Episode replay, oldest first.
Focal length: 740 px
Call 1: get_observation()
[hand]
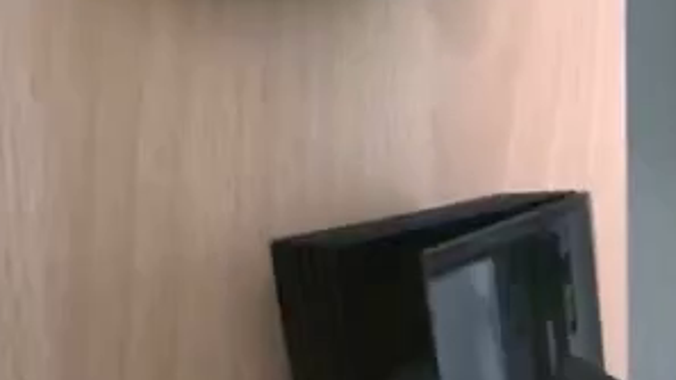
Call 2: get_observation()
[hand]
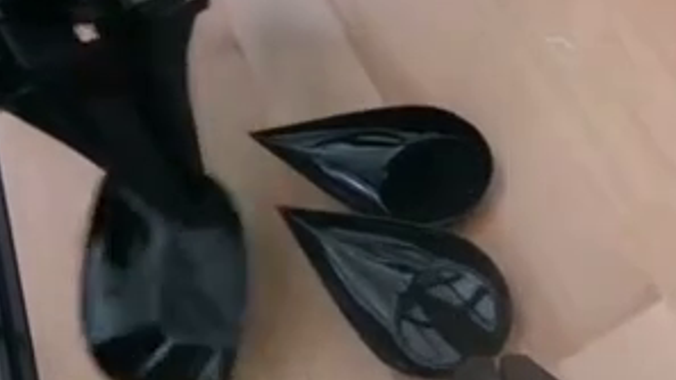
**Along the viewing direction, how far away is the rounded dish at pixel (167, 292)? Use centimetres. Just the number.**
28.8

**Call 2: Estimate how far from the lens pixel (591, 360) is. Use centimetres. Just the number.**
22.4

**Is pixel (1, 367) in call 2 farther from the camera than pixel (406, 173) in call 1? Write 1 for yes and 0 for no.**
1

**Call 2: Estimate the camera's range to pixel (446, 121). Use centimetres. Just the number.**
28.0

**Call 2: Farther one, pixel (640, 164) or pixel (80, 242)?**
pixel (80, 242)

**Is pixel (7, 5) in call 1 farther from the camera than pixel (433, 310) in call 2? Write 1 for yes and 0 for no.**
0

